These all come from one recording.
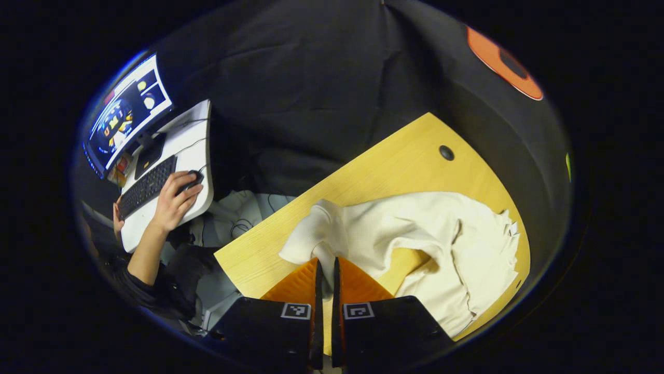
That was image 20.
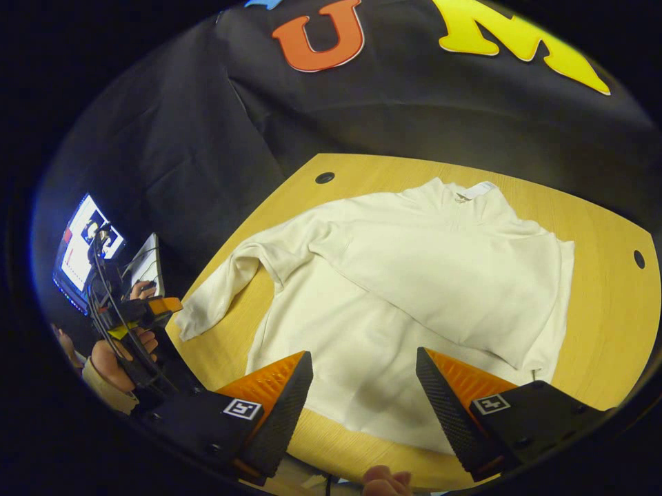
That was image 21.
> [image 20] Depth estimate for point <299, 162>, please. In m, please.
roughly 0.916 metres
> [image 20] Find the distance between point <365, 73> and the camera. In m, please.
roughly 0.433 metres
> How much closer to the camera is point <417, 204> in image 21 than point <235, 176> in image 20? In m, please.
0.596 metres
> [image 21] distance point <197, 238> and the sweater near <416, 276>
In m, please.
roughly 1.028 metres
